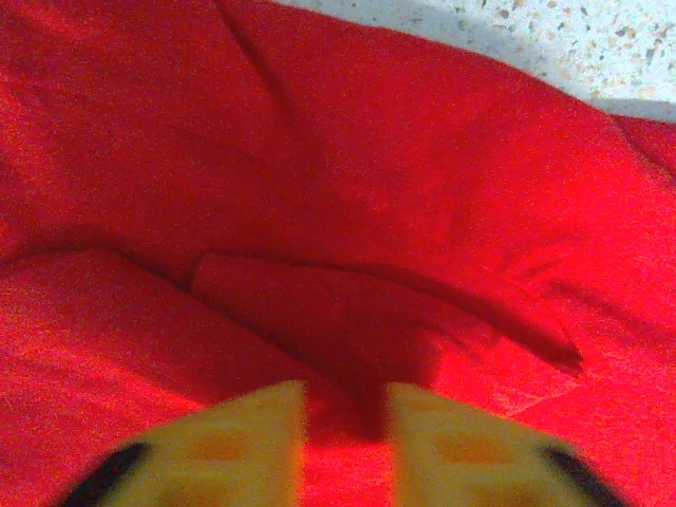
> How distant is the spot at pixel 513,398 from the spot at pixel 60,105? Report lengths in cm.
Approximately 13.6 cm.
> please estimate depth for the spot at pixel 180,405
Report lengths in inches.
Approximately 3.8 in.
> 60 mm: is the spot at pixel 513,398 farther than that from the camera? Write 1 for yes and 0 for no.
1
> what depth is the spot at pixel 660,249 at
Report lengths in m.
Approximately 0.117 m.
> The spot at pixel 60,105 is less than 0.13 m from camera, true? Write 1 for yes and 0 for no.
1
